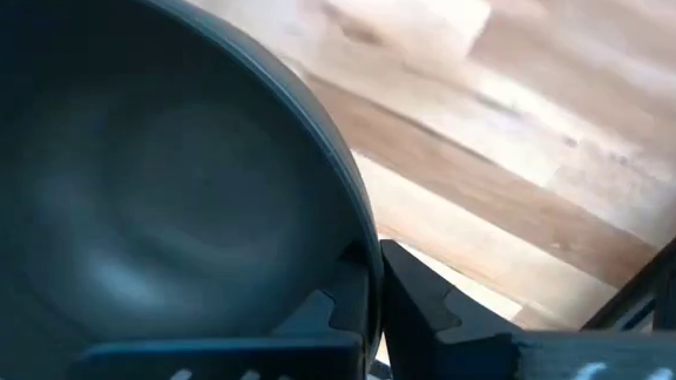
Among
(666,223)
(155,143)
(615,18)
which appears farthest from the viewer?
(666,223)

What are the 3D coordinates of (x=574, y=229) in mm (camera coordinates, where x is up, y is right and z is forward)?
(-30, 181, 290)

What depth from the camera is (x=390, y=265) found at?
0.288ft

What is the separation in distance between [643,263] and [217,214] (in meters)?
0.320

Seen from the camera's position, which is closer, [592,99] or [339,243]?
[339,243]

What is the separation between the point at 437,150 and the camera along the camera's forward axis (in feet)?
0.951

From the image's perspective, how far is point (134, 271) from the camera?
142mm

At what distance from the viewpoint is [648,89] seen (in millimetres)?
247

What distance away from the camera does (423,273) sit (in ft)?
0.271

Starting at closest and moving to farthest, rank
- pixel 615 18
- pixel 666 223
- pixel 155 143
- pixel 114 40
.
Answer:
pixel 114 40
pixel 155 143
pixel 615 18
pixel 666 223

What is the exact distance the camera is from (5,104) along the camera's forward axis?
0.374 ft

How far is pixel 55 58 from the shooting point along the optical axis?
10.9 centimetres

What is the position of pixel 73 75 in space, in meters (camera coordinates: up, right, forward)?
(0.034, -0.079, 0.114)

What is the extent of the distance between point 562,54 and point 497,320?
0.819ft

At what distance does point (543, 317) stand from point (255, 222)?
0.964 ft

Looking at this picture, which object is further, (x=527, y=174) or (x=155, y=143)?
(x=527, y=174)

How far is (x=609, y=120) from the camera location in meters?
0.258

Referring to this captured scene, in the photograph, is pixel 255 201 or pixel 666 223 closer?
pixel 255 201

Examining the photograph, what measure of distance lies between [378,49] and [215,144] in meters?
0.181

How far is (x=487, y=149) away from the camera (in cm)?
28.2

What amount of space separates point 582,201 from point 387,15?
0.645 ft

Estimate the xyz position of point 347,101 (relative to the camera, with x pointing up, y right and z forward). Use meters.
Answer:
(0.067, 0.008, 0.290)

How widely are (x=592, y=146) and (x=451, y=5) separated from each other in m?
0.139
